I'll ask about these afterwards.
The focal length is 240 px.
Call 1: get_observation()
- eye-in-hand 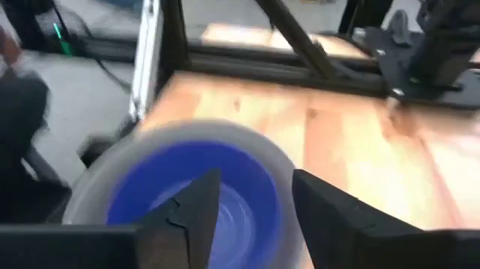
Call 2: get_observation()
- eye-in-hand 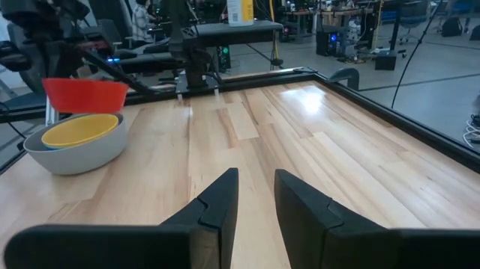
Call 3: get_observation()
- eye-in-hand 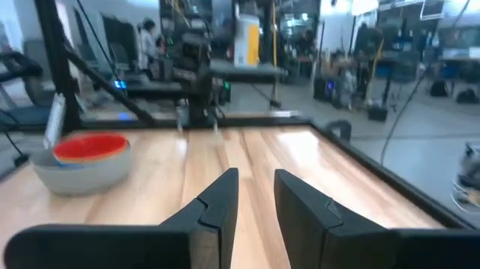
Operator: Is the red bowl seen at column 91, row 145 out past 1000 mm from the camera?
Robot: No.
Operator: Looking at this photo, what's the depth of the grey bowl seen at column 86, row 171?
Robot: It's about 386 mm away.
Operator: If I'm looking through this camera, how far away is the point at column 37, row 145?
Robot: I'd estimate 687 mm.
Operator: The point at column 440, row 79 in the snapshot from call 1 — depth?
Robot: 306 mm, roughly.
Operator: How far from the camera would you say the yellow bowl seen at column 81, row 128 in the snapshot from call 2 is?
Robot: 453 mm from the camera.
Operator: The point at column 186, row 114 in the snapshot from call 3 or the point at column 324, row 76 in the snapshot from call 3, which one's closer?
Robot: It's the point at column 186, row 114 in the snapshot from call 3.
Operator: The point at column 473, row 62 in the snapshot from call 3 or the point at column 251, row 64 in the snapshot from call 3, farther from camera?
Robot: The point at column 473, row 62 in the snapshot from call 3.
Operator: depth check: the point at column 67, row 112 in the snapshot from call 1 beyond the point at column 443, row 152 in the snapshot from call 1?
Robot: Yes.
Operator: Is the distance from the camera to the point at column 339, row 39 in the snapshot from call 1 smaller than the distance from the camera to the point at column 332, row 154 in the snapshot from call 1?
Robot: No.
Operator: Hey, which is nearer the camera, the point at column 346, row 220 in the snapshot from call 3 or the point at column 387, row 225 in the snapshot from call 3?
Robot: The point at column 346, row 220 in the snapshot from call 3 sits closer.
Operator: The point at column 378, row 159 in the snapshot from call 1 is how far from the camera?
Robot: 260 mm or so.
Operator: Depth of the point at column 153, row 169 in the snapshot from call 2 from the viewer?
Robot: Roughly 402 mm.
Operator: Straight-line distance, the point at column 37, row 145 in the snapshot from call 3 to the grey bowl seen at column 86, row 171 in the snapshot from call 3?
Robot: About 449 mm apart.
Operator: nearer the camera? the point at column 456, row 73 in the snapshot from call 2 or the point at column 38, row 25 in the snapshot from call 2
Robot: The point at column 38, row 25 in the snapshot from call 2, by the look of it.
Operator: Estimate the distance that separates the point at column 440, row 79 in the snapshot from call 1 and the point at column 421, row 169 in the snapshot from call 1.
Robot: ~139 mm
